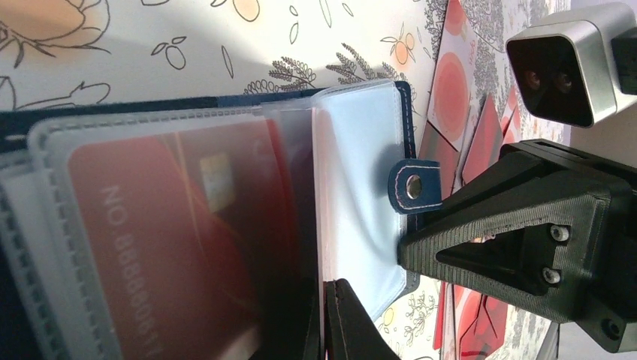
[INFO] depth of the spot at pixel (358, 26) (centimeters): 13.1
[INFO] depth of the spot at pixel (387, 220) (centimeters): 13.8
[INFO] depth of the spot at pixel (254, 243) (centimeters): 9.0
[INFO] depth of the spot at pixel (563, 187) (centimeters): 12.9
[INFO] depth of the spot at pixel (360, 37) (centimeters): 13.2
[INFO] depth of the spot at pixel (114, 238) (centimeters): 5.7
